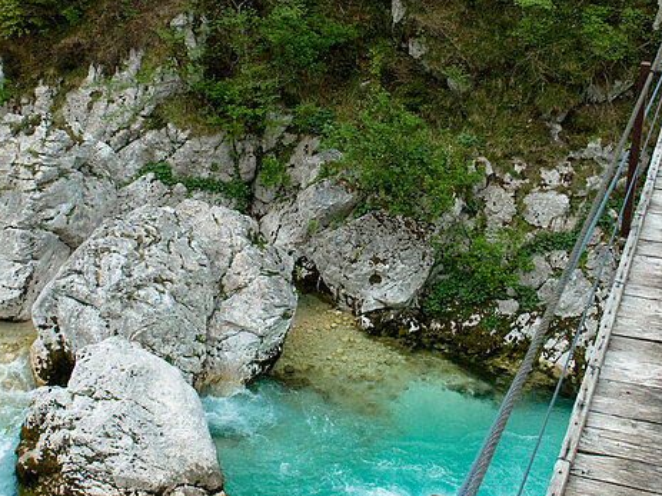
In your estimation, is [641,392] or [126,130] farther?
[126,130]

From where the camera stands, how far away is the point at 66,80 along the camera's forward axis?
671 inches

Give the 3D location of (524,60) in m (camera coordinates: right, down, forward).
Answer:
(3.65, -3.55, 15.67)

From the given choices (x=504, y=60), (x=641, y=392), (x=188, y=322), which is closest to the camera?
(x=641, y=392)

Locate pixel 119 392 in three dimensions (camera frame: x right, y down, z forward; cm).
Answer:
(-280, 189, 1146)

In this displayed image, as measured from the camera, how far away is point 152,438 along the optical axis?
1116cm

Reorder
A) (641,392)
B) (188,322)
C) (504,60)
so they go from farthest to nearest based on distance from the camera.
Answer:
(504,60)
(188,322)
(641,392)

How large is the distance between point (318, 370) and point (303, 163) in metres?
4.44

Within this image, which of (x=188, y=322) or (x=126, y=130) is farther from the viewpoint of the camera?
(x=126, y=130)

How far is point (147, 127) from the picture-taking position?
16623mm

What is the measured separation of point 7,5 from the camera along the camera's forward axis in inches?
677

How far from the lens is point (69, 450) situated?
11.1 meters

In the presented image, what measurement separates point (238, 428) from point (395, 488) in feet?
8.41

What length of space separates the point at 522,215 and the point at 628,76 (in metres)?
3.17

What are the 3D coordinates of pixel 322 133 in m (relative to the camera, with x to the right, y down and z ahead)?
(-0.16, -2.27, 16.48)

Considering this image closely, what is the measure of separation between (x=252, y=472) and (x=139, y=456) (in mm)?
1805

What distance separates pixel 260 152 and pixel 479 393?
6.56 m

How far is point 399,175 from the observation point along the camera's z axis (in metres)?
15.3

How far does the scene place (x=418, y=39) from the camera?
1663cm

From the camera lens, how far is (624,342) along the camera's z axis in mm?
5798

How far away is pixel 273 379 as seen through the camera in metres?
14.0

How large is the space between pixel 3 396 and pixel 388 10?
10.3 metres

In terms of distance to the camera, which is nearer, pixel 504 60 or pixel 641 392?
pixel 641 392
